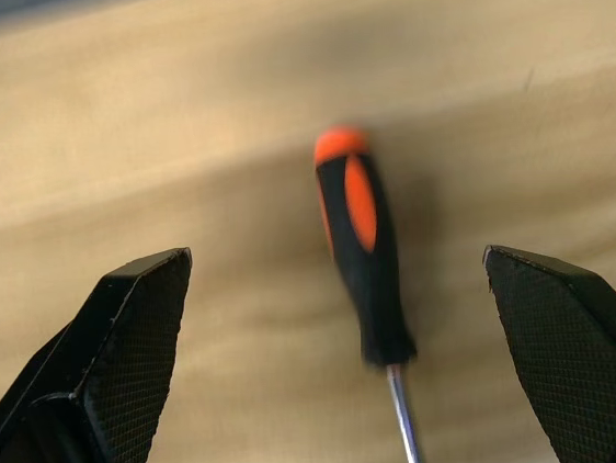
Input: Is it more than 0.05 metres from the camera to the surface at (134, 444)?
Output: Yes
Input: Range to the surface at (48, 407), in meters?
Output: It's about 0.06 metres away.
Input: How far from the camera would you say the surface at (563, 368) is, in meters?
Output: Maybe 0.07 metres.
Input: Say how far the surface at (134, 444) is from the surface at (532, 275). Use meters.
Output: My estimate is 0.08 metres.
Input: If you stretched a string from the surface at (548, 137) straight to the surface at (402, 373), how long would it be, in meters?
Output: The distance is about 0.11 metres.
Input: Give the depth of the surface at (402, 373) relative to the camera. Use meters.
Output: Its depth is about 0.15 metres.
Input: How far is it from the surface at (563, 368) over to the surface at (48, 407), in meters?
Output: That's roughly 0.08 metres.
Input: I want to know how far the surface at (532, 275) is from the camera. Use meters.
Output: That's 0.08 metres.
